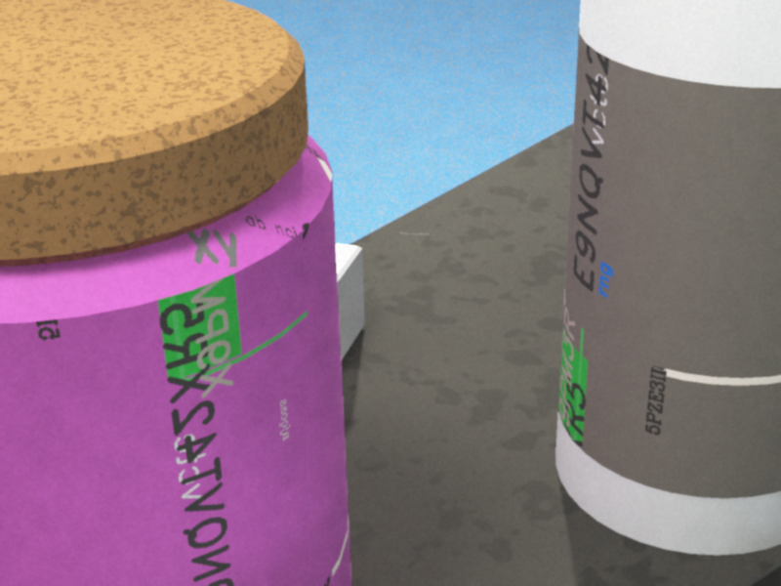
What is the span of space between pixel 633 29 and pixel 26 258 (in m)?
0.12

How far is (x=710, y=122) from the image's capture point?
0.705 feet

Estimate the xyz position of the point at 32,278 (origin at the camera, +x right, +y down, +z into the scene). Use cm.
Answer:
(-4.4, -0.2, 15.2)

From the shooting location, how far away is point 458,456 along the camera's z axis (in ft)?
0.95

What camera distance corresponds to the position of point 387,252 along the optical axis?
382 mm

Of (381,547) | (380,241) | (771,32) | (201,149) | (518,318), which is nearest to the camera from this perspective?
(201,149)

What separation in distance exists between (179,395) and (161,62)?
46 millimetres

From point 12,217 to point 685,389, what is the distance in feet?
0.47

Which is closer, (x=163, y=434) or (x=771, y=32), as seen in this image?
(x=163, y=434)

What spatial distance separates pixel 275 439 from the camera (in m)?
0.18

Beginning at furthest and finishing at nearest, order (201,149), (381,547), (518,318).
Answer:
(518,318) → (381,547) → (201,149)

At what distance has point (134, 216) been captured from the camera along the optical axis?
15.1 cm

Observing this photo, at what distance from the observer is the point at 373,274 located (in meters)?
0.37

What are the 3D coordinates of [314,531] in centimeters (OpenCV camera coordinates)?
(-1.2, 3.7, 19.4)

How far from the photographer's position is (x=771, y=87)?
0.21m

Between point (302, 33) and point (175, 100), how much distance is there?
2510mm

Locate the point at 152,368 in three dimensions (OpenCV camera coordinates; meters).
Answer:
(-0.030, 0.010, 0.158)

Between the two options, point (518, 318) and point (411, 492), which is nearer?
point (411, 492)

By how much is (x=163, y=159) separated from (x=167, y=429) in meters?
0.04

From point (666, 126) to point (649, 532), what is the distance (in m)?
0.09

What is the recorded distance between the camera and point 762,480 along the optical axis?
251 millimetres

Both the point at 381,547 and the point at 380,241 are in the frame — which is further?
the point at 380,241

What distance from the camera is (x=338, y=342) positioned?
19.4cm
